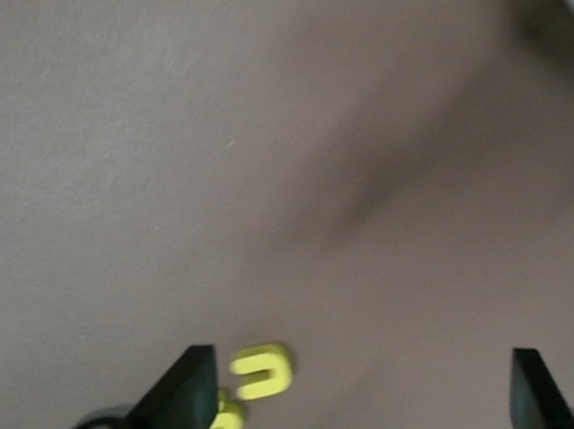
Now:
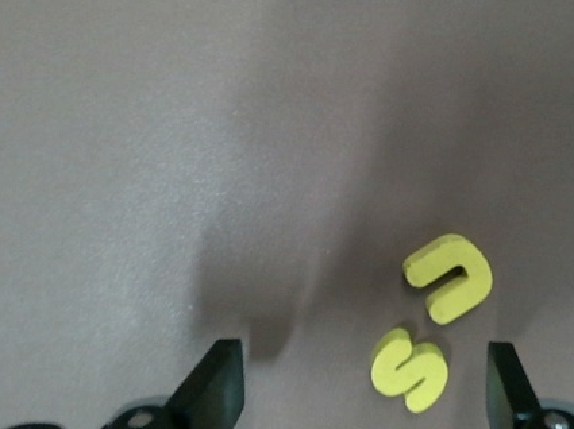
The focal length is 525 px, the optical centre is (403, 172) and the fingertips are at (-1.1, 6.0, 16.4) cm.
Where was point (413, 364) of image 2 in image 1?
[218, 416]
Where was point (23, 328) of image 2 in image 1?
out of view
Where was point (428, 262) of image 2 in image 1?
[250, 361]
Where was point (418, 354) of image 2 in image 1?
[224, 410]
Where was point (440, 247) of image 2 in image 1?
[263, 354]
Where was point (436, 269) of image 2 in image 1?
[254, 366]
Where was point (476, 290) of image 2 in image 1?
[275, 386]
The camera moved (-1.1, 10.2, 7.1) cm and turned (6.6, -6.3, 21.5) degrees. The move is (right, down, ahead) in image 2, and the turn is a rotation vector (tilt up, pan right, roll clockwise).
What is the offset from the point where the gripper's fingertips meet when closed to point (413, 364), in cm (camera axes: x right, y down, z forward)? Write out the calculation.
Match in image 1: (218, 416)
Lens distortion: small
Corrected for the turn = (218, 416) rotated by (-6.6, 6.3, -21.5) degrees = (386, 530)
Shift in y = 530 - 364 = 166 px
Pixels from centre = 530 - 172 = 358 px
Depth = (focal length * move down - pixels from centre * move ahead) / shift = (525 * 10.2 - 358 * 7.1) / 166 = (5355 - 2541.8) / 166 = 2813.2 / 166 = 16.9 cm
Right of the camera = (x - centre x) * depth / focal length = (413 - 403) * 16.9 / 525 = 0.3 cm
Down from the camera = (y - centre y) * depth / focal length = (364 - 172) * 16.9 / 525 = 6.2 cm
Offset = (right, down, depth) - fingertips = (0.3, 6.2, 16.9) - (-1.1, 6.0, 16.4) = (1.4, 0.2, 0.5) cm
Between the fingers? maybe
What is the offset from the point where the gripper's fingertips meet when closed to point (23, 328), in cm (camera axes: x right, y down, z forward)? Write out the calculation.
Match in image 1: out of view, so can't triangulate
Estimated depth ~ 15.9 cm
Right of the camera ~ -11.7 cm
Down from the camera ~ 4.8 cm
Offset = (right, down, depth) - fingertips = (-11.7, 4.8, 15.9) - (-1.1, 6.0, 16.4) = (-10.6, -1.2, -0.5) cm
Between the fingers? no
